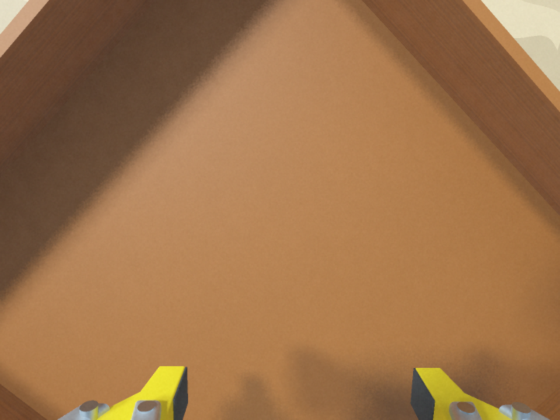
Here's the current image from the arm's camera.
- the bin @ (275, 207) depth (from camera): 18 cm
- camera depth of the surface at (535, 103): 13 cm
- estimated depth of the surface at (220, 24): 17 cm
